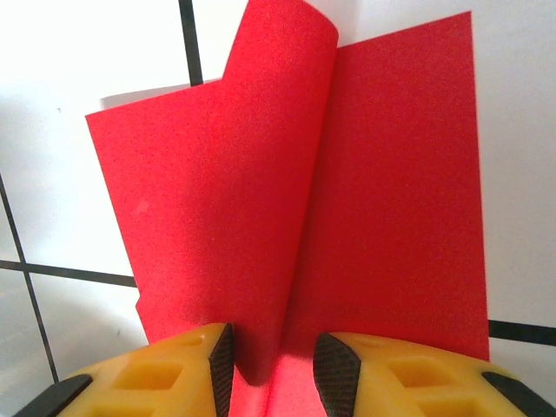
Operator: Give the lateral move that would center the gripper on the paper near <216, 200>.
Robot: Left 1.6 cm.
